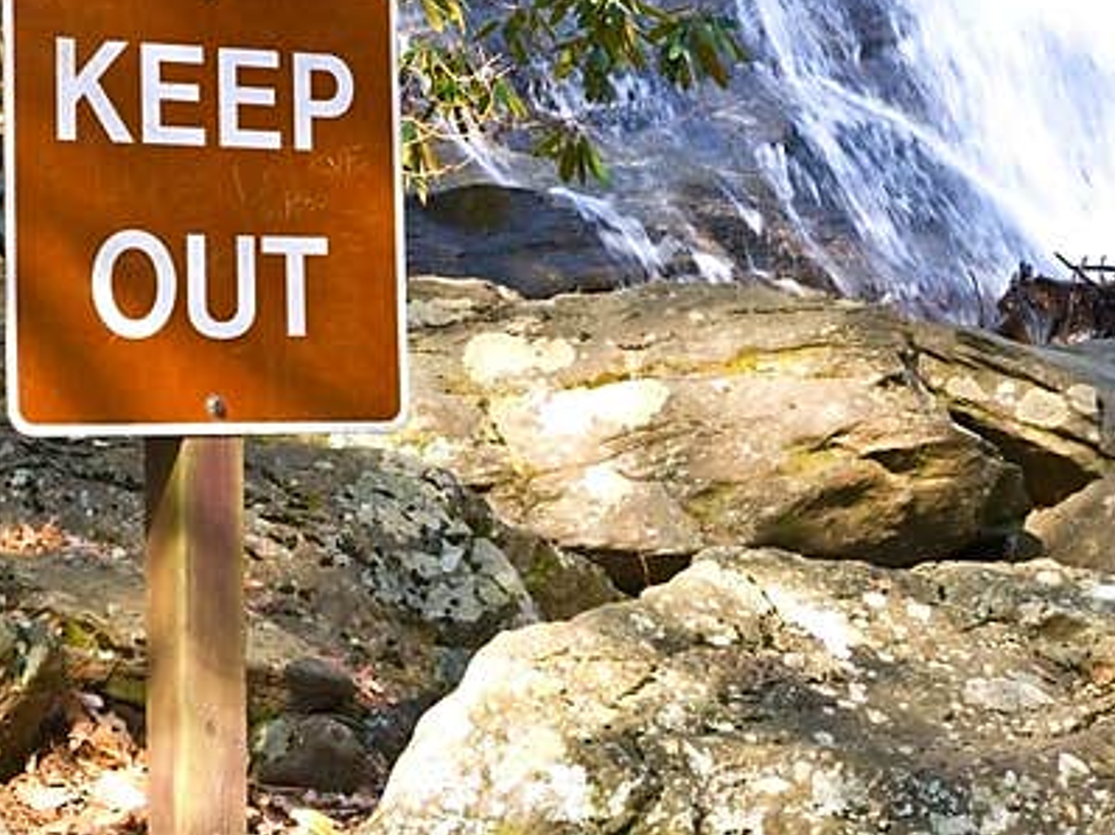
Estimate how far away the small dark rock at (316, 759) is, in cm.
385.7
